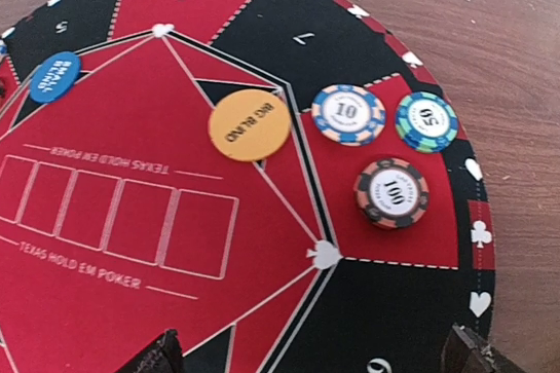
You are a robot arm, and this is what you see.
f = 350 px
Prompt: Give me the range from the camera to the orange button near (x=249, y=124). No need to be exact.
Response: 203 millimetres

Prompt: please estimate depth for the blue button near (x=54, y=76)
No need to be exact.
Response: 212 millimetres

Prompt: Planning a pinch grasp on the orange button near (x=249, y=124): how wide is it? No need to be exact.
Response: 49 millimetres

